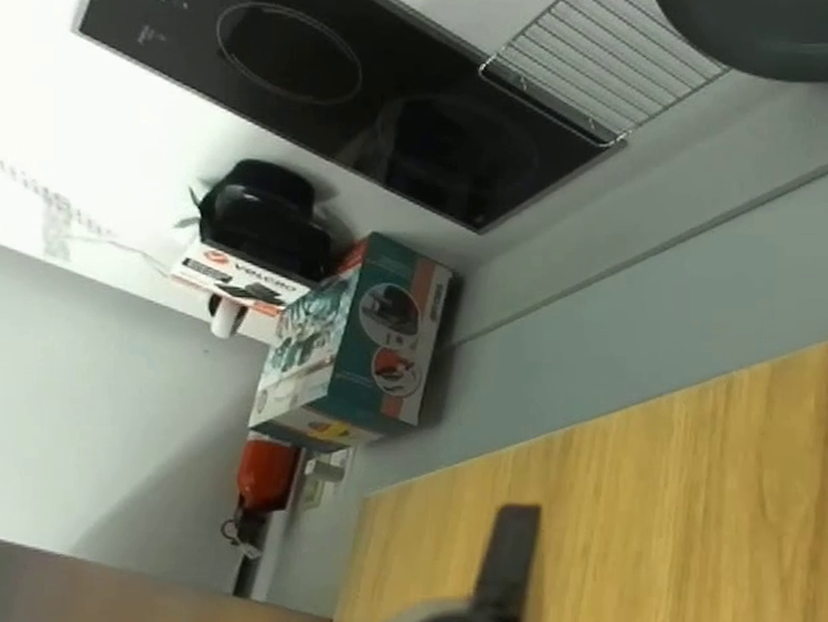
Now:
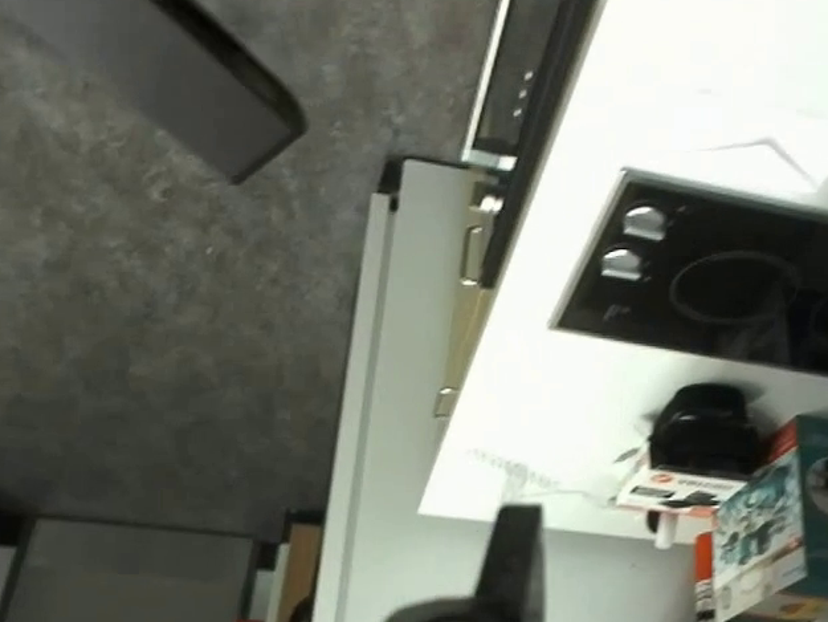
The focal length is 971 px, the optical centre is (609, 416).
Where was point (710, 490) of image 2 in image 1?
[272, 286]
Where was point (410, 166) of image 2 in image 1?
out of view
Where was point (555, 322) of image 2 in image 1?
[78, 25]
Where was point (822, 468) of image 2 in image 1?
[381, 293]
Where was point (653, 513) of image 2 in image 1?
[215, 297]
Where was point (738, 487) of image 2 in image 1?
[302, 291]
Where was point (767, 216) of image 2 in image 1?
out of view
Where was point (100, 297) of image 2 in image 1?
out of view
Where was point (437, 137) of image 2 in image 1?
out of view
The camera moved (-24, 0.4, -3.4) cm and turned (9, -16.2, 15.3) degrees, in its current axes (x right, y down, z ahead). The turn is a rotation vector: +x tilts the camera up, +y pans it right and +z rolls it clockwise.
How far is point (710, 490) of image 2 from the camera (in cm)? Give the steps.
In image 1: (272, 286)
Lens distortion: small
With the camera's turn undone = (272, 286) rotated by (-9, 16.2, -15.3) degrees = (556, 494)
Disparity in x = 556 − 710 = -154 px
Pixels from centre = 556 − 609 = -53 px
Depth = (focal length × move right − pixels from centre × move ahead) ÷ disparity = (971 × (-24) − (-53) × (-3.4)) ÷ (-154) = (-23304 − 180.2) ÷ (-154) = -23484.2 ÷ (-154) = 152.5 cm
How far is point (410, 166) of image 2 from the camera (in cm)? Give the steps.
In image 1: out of view, so can't triangulate
Depth ≈ 228.7 cm
